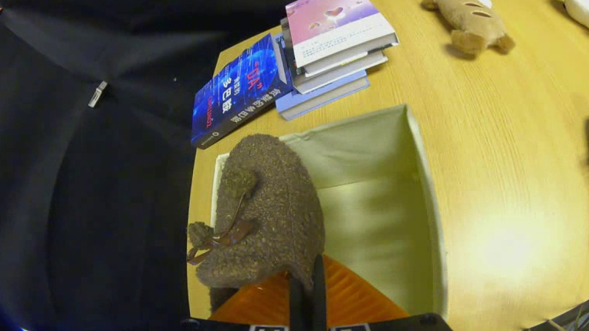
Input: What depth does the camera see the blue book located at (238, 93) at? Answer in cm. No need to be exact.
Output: around 46 centimeters
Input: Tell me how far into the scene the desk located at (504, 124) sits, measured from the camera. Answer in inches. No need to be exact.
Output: around 10 inches
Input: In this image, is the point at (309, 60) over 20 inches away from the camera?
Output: no
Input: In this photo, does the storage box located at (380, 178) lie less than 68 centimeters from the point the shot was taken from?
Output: yes
